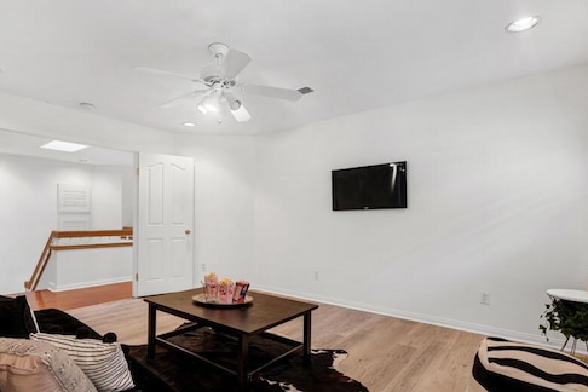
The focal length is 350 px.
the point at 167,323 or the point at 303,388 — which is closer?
the point at 303,388

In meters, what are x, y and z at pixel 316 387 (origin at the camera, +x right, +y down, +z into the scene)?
(0.14, 1.25, 2.23)

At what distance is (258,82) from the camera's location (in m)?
3.34

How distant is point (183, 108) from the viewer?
4151 mm

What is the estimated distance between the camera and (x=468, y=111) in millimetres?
3647

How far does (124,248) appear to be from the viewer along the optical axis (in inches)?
239

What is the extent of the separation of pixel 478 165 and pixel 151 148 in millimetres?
4161

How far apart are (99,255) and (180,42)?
4.55m

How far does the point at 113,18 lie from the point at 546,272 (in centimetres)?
401

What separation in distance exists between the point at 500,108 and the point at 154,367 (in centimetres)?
380

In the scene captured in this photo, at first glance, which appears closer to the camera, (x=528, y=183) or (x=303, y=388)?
(x=303, y=388)

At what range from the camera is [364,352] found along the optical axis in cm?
289

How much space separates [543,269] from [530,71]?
1.77m

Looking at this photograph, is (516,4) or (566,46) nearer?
(516,4)

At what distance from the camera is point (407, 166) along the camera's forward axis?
4.01 m

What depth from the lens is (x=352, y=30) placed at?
2.53 meters

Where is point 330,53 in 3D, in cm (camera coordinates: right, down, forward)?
(29, -113, 286)

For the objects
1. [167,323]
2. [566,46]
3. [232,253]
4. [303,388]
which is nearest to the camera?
[303,388]

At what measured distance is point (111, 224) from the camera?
7697 mm

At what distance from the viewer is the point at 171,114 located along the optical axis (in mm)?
4351

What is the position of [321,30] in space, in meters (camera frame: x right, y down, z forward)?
(0.19, -1.16, 2.52)

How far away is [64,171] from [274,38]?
21.4 feet

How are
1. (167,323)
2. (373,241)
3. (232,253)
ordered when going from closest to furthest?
(167,323), (373,241), (232,253)
